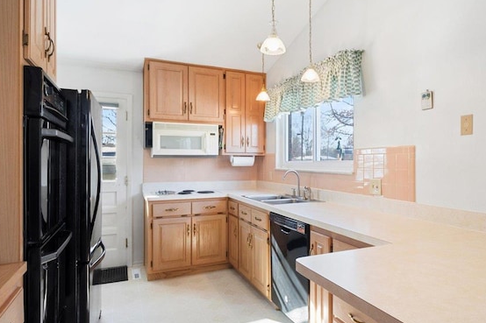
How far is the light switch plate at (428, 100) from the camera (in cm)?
185.4
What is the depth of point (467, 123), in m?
1.648
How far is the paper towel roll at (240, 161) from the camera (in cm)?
382.8
